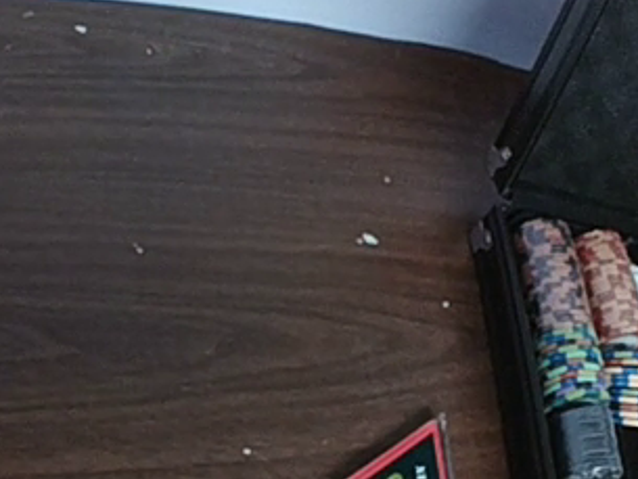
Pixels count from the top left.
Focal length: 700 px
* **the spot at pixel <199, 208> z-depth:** 0.360 m
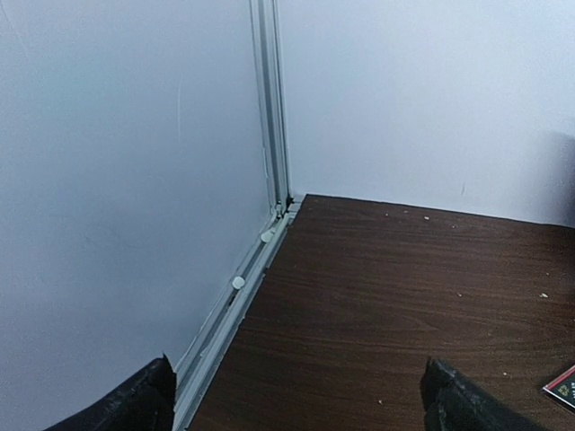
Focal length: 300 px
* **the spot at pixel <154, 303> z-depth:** 0.262 m
